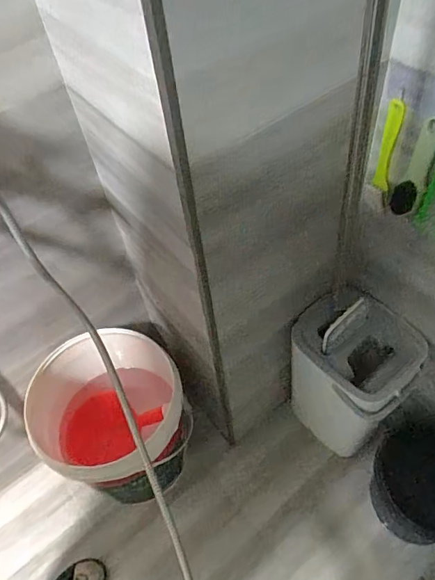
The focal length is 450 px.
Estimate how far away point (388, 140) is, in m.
0.71
